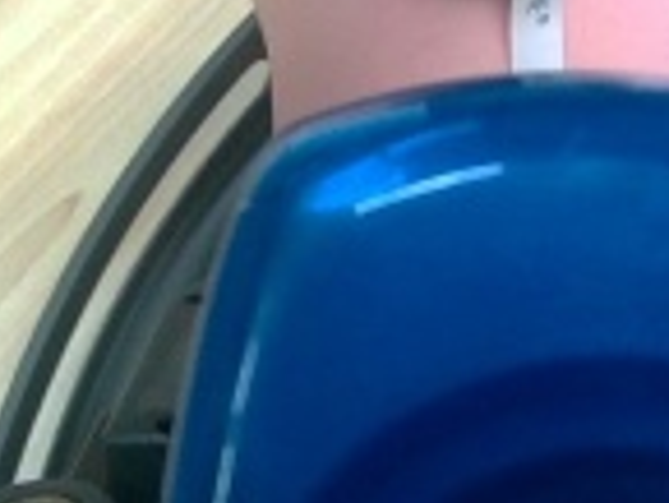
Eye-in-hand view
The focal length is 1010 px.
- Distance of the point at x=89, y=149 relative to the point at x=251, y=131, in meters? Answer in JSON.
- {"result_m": 0.042}
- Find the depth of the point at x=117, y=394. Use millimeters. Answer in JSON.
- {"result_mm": 219}
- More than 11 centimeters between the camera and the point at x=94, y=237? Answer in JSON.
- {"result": true}
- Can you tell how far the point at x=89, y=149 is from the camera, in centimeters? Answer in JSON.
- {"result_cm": 24.3}
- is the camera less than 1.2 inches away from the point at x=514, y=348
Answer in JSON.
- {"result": false}
